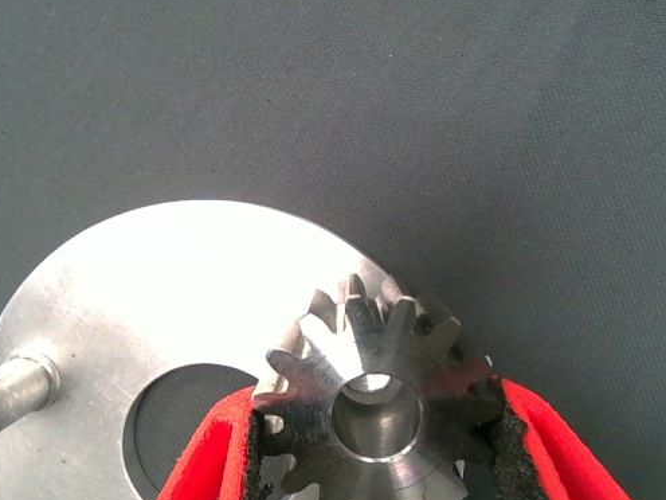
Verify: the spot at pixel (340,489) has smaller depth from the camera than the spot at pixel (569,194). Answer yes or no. Yes
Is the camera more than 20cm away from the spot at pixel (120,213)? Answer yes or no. No
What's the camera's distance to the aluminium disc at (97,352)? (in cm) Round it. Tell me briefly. The depth of the aluminium disc at (97,352) is 14cm.
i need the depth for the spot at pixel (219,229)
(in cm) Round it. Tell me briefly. Along the camera's viewing axis, the spot at pixel (219,229) is 13cm out.
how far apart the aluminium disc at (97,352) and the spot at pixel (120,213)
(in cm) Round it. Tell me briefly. Going straight from the aluminium disc at (97,352) to the spot at pixel (120,213) covers 4cm.
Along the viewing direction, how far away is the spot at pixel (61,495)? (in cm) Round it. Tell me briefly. Relative to the camera, the spot at pixel (61,495) sits at a depth of 14cm.
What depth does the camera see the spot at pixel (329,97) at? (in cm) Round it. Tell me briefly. From where the picture was taken, the spot at pixel (329,97) is about 14cm away.
